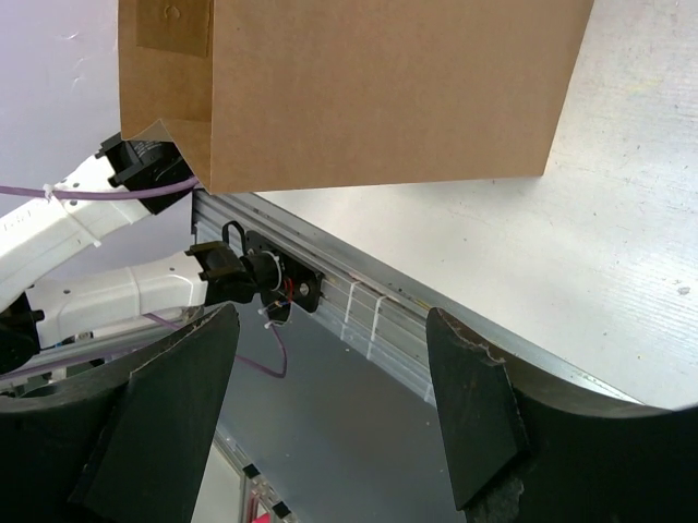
Operator: You're trying to reach the brown paper bag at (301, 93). Move left or right?
Robot: left
Operator: If the hand keeps moving straight where it points, how far until the fingertips are level with the brown paper bag? Report lengths in mm. Number only.
Robot: 94
